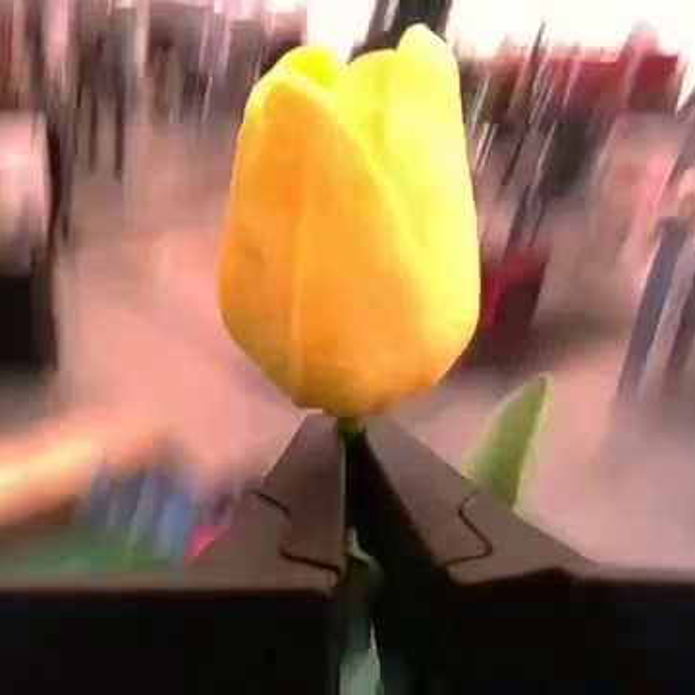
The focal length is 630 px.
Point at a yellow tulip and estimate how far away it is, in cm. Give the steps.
Location: (350, 280)
Opposite edges: (320, 48), (367, 414)
Apparent span = √((367 - 320)² + (414 - 48)²) = 369 px
True span ≈ 5.4 cm
Distance = focal length × true span / apparent span = 630 × 5.4 / 369 = 9.2 cm
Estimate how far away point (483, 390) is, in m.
3.034
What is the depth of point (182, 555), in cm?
59.1
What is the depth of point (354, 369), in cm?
9.0
